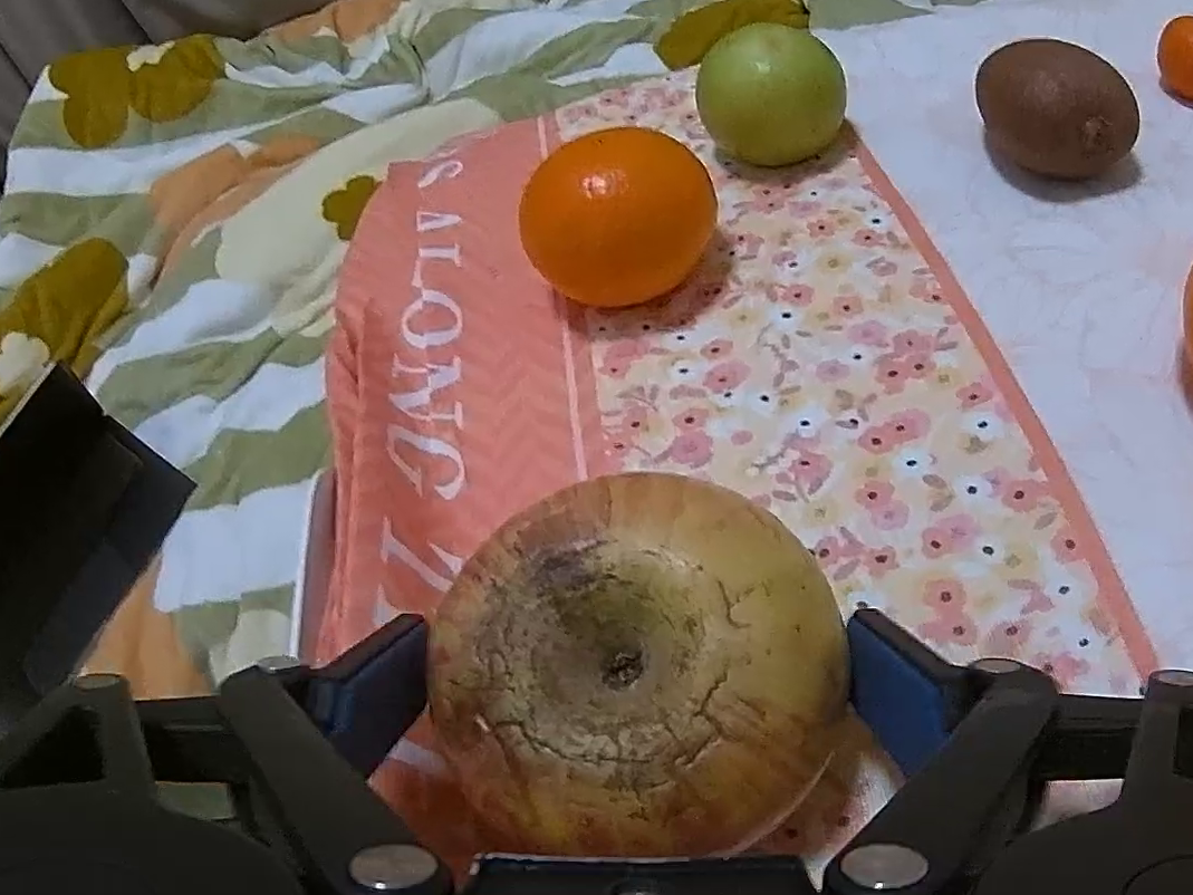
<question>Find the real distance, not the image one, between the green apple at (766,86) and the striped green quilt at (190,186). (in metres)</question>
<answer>0.742</answer>
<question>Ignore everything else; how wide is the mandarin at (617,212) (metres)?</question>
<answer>0.058</answer>
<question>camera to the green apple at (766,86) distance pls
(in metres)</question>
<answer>0.257</answer>
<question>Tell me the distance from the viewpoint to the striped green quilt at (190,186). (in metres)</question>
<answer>0.765</answer>
